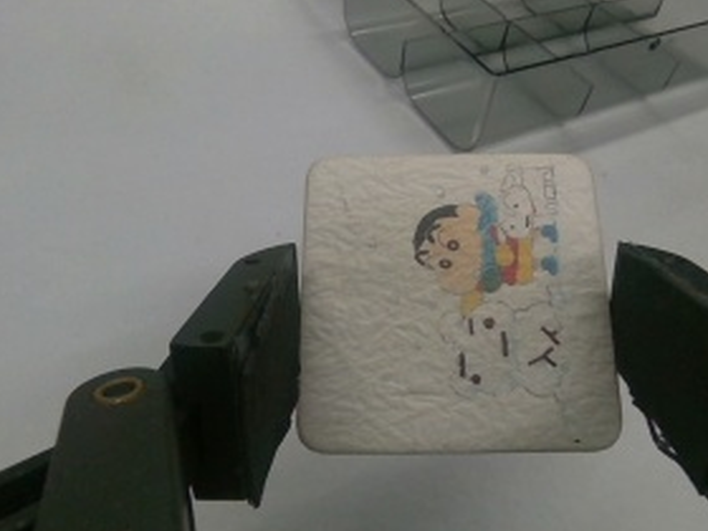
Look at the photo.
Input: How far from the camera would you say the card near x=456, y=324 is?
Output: 8.9cm.
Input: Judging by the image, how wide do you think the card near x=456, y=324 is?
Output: 5.0cm.
